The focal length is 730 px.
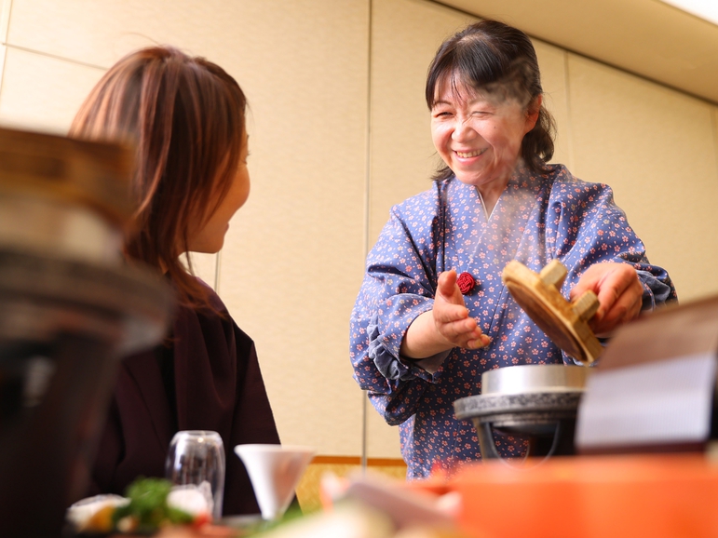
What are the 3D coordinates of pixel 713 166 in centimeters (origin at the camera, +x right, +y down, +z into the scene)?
(211, -61, 431)

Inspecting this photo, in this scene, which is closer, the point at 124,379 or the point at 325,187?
the point at 124,379

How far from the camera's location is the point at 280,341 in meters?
2.74

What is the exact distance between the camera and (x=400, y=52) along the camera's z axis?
3297mm

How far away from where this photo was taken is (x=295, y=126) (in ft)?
9.64

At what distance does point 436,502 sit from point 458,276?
0.98 metres

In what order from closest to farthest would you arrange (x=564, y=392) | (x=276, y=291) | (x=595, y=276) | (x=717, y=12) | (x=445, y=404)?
(x=564, y=392) < (x=595, y=276) < (x=445, y=404) < (x=276, y=291) < (x=717, y=12)

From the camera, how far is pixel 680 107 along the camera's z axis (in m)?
4.23

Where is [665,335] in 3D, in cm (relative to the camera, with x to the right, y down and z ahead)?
(19, 4, 46)

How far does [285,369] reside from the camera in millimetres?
2732

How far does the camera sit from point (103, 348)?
15.9 inches

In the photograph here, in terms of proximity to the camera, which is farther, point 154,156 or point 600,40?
point 600,40

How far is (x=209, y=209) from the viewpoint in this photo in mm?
1163

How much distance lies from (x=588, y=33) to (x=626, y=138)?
0.65 meters

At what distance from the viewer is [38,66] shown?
246 centimetres

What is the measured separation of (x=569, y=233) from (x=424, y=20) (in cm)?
221

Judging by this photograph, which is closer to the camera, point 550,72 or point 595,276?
point 595,276

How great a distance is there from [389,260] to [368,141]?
5.72 ft

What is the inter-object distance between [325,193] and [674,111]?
239cm

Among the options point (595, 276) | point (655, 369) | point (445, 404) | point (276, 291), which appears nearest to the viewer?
point (655, 369)

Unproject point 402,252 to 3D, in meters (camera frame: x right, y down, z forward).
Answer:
(0.09, -0.03, 1.47)

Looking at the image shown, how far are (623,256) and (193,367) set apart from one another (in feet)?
2.56

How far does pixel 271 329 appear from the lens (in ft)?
8.95
